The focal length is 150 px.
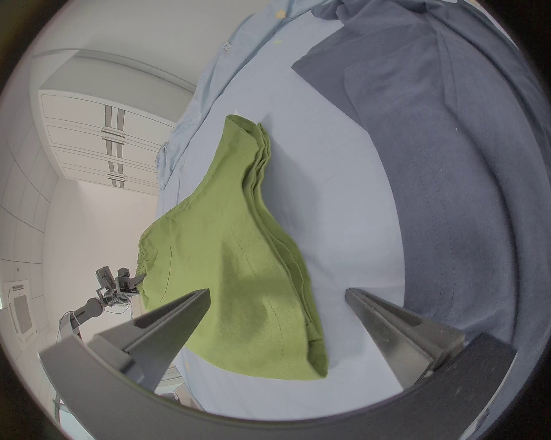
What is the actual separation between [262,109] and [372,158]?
164 mm

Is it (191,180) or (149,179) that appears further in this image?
(149,179)

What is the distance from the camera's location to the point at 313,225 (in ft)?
0.334

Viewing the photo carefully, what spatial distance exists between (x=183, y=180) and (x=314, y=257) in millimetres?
466

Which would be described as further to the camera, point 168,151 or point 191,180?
point 168,151

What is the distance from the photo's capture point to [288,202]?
0.394 feet

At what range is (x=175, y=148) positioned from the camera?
56.5 centimetres

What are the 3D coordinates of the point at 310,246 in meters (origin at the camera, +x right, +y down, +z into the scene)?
(0.024, 0.018, 0.101)

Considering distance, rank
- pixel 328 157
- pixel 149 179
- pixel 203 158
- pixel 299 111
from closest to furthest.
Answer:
pixel 328 157 < pixel 299 111 < pixel 203 158 < pixel 149 179

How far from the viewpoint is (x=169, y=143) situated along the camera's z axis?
0.708m

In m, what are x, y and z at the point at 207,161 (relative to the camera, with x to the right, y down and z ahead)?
(-0.139, -0.120, 0.275)

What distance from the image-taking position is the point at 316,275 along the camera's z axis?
9.3 centimetres

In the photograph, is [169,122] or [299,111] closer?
[299,111]

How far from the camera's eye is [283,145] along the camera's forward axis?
0.134 metres

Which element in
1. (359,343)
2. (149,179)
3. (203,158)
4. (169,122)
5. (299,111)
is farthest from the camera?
(149,179)

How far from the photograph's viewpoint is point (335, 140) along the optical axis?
99 mm

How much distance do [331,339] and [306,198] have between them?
0.100m

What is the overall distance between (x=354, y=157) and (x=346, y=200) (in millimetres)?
31

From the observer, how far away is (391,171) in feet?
0.224

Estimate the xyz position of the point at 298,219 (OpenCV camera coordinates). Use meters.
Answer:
(0.018, -0.001, 0.111)

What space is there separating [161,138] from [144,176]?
0.791 m

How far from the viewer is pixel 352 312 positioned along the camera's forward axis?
0.073 meters

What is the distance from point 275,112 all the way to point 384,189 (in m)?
0.148
